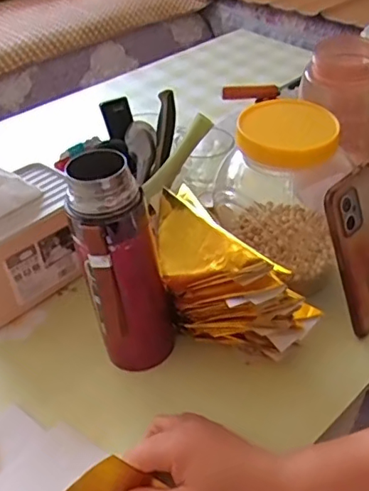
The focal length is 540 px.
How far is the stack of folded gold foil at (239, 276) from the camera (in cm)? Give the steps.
Opposite edges: (161, 197), (315, 325)
Real size ≈ 19.7 cm
Apparent size = √((315 − 161)² + (325 − 197)²) = 200 px
Distance = focal length × real size / apparent size = 540 × 19.7 / 200 = 53.2 cm
